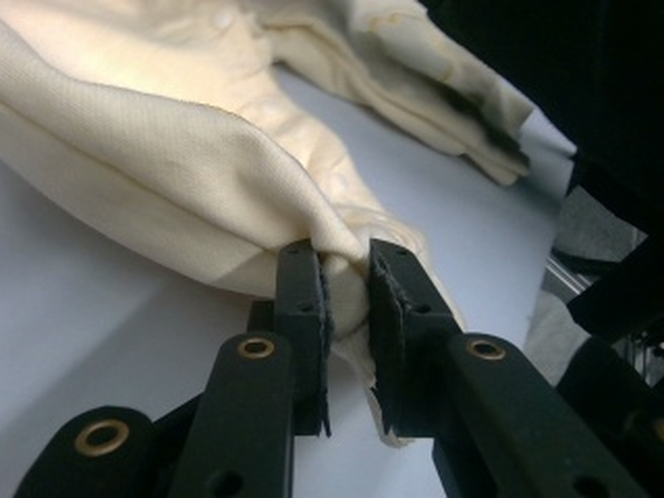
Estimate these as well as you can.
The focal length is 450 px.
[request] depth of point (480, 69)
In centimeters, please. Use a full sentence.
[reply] The depth at point (480, 69) is 27.1 centimetres.
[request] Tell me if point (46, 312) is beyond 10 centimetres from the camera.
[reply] yes
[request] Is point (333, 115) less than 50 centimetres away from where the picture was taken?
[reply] yes
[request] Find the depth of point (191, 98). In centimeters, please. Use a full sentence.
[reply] From where the picture was taken, point (191, 98) is about 17.3 centimetres away.
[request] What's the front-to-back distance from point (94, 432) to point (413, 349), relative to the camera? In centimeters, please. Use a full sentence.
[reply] The distance from the camera to point (413, 349) minus the distance to point (94, 432) comes out to 2.2 centimetres.
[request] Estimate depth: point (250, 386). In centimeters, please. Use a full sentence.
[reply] In camera coordinates, point (250, 386) has a depth of 6.0 centimetres.
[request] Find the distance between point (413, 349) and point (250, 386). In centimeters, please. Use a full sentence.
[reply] From point (413, 349) to point (250, 386) it is 2.9 centimetres.
